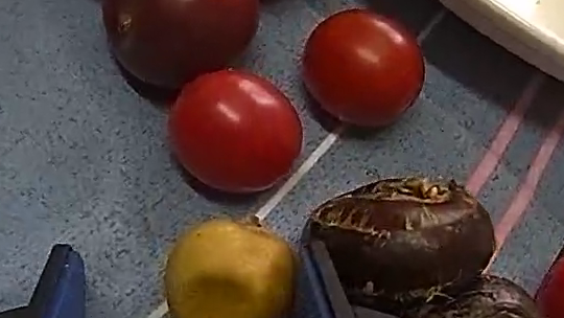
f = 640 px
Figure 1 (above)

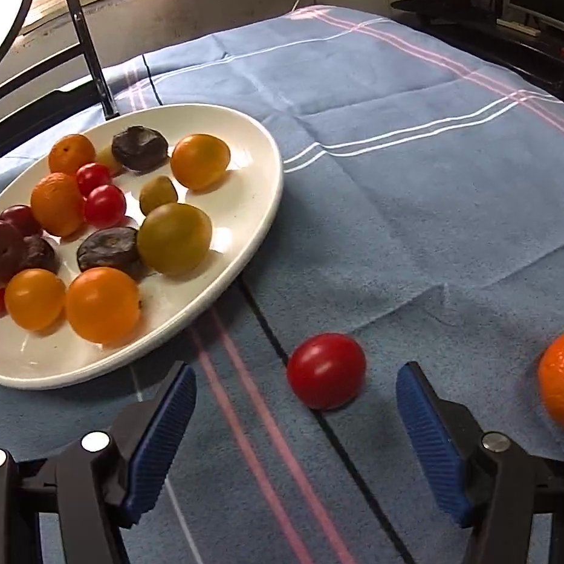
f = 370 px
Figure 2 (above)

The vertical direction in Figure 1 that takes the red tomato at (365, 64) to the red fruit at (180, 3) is up.
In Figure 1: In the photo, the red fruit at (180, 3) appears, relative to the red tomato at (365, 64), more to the left.
